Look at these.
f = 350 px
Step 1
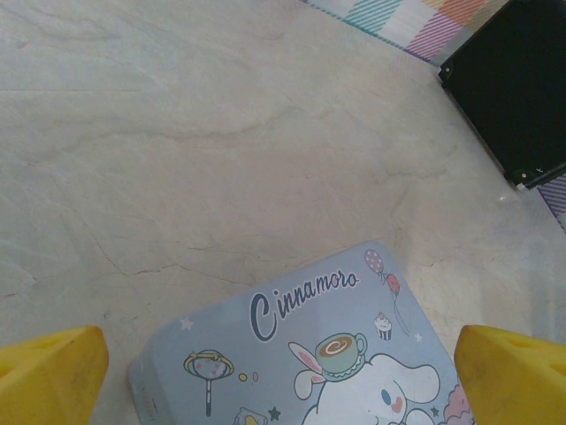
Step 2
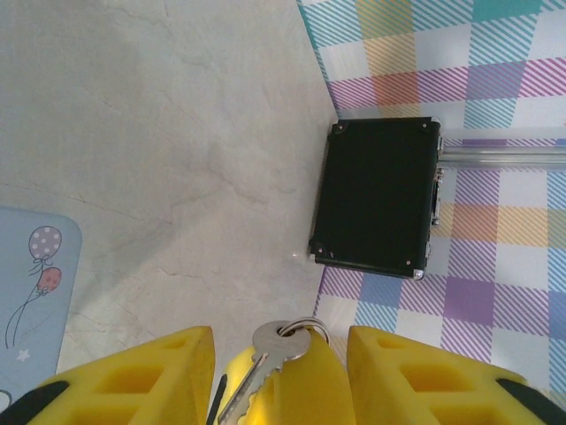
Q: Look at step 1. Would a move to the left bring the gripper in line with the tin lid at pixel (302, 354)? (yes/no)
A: no
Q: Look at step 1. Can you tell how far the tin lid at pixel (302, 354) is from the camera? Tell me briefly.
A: 17.6 cm, roughly.
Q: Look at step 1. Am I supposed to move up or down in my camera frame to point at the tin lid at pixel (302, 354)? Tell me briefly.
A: Down, toward the tin lid at pixel (302, 354).
